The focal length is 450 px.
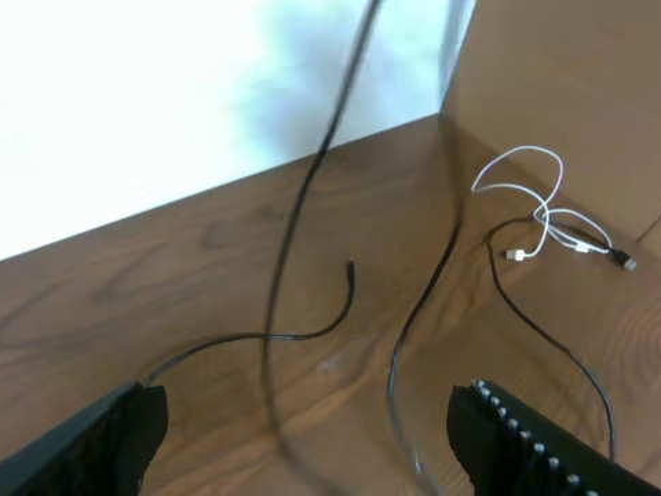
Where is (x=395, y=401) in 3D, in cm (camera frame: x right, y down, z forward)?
(6.5, 15.4, 45.0)

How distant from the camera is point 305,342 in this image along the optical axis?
0.479 meters

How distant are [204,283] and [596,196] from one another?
617 millimetres

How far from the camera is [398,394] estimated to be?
456mm

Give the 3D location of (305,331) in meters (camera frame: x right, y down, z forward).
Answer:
(-0.029, 0.091, 0.489)

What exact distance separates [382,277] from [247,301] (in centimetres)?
17.2

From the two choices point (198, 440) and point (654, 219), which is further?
point (654, 219)

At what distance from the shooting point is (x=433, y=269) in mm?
591

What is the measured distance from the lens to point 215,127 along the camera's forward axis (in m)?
0.565

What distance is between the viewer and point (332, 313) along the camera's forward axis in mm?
512

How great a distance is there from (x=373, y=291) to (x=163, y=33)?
365mm

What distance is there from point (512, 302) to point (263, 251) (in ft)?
1.052

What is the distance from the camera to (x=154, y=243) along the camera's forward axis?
0.539 m

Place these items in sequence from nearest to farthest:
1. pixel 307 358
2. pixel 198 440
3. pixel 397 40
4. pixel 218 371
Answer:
pixel 198 440 < pixel 218 371 < pixel 307 358 < pixel 397 40

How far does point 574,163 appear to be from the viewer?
0.729m

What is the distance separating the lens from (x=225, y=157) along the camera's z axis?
0.610 metres

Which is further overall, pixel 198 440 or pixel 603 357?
pixel 603 357
